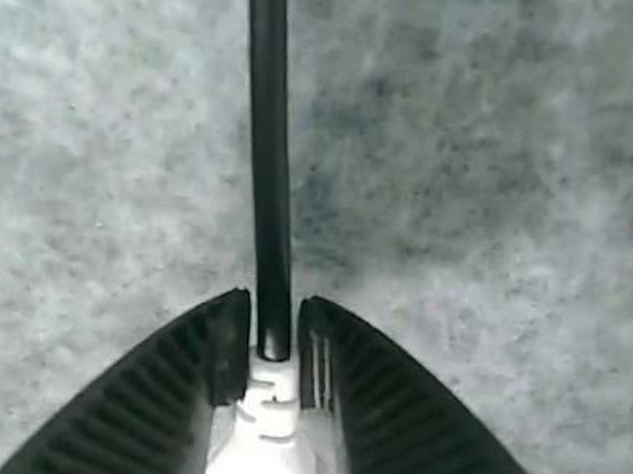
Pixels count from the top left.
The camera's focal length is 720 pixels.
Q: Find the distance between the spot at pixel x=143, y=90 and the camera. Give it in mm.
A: Around 117 mm.
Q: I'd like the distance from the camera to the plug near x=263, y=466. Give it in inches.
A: Roughly 5.0 in from the viewpoint.
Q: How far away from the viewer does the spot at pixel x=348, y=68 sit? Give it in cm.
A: It's roughly 11.4 cm from the lens.
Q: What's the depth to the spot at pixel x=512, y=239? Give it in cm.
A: About 12.7 cm from the camera.
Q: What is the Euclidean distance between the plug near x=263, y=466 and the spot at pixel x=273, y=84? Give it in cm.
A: Roughly 6.6 cm in a straight line.
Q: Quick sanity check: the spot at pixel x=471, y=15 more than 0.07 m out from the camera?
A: yes
